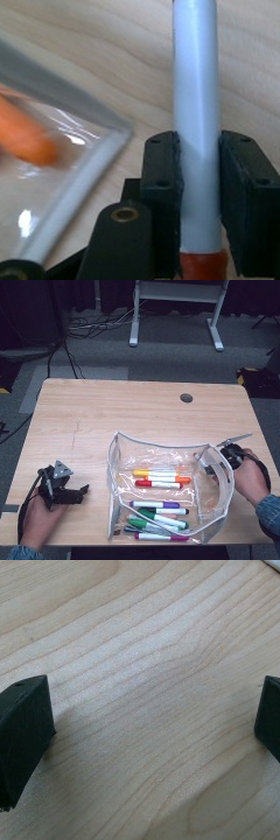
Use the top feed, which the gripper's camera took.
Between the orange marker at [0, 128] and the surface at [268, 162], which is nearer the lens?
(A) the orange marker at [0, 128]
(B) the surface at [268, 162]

(B) the surface at [268, 162]

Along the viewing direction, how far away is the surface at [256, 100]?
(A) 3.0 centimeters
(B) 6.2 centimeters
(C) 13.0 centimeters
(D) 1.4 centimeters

(C) 13.0 centimeters

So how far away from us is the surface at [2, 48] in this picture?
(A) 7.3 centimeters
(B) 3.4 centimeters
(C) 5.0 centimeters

(A) 7.3 centimeters

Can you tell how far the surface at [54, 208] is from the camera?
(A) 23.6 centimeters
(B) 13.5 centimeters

(B) 13.5 centimeters

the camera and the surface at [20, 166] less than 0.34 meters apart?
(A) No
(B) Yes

(B) Yes

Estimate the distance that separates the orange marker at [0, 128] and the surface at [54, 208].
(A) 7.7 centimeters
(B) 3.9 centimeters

(B) 3.9 centimeters

